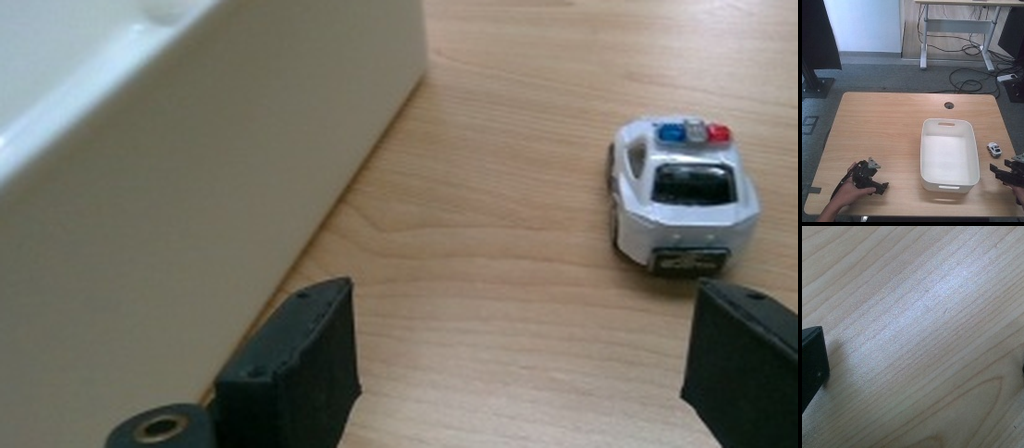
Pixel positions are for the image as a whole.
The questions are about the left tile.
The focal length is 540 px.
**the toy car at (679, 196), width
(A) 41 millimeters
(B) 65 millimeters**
(A) 41 millimeters

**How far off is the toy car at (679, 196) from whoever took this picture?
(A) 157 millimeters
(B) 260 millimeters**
(A) 157 millimeters

